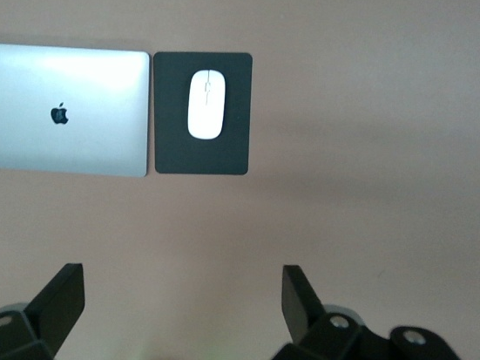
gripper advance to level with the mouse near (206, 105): 41.5cm
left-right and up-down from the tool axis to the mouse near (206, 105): Right by 1.4cm / up by 10.9cm
